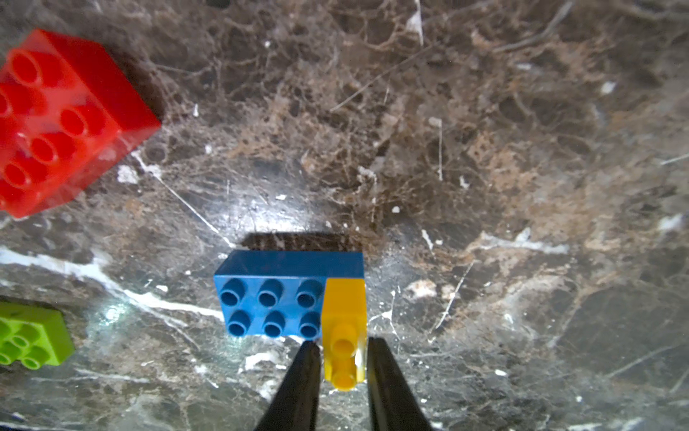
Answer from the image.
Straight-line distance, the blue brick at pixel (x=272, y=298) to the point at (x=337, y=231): 3.9 centimeters.
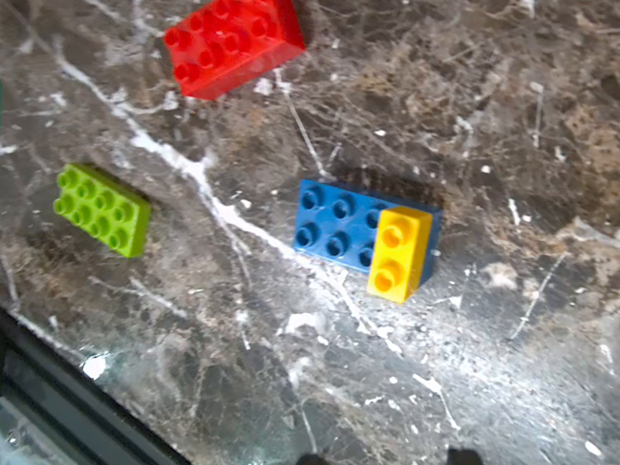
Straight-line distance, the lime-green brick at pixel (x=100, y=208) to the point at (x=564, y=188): 25.8 centimeters.
